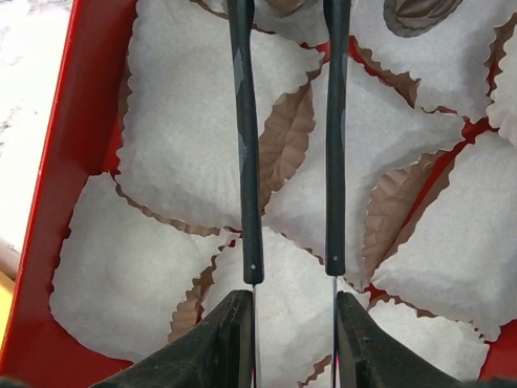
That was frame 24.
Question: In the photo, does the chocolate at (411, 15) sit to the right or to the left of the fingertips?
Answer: right

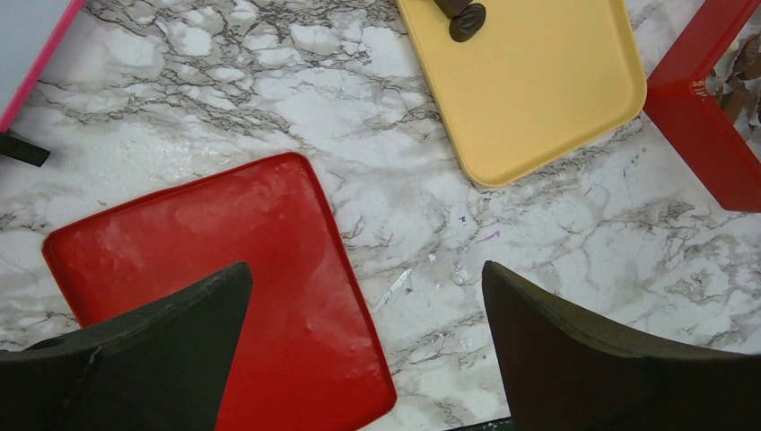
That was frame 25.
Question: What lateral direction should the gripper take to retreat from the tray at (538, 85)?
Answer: left

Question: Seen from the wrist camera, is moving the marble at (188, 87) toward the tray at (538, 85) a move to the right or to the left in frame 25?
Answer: right

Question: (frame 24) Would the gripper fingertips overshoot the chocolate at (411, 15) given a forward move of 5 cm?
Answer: nope

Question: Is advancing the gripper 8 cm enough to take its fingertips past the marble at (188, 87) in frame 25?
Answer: nope

